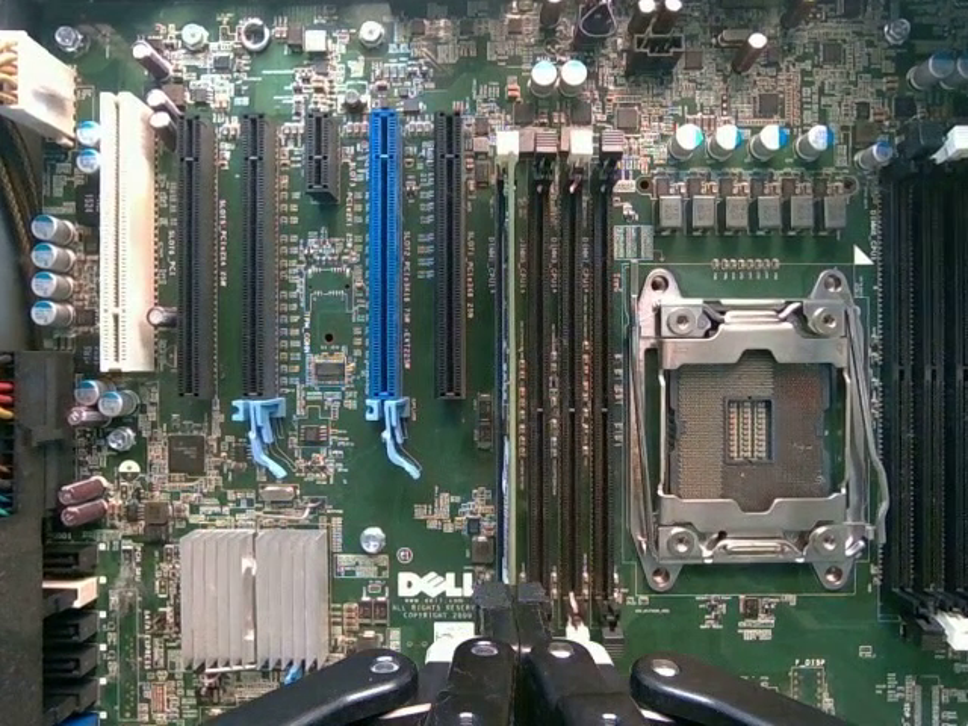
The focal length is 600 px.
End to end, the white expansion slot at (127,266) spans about 9 cm.
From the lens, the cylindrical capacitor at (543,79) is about 19 cm away.
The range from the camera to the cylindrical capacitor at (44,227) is 19 cm.
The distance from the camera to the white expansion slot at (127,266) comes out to 18 cm.
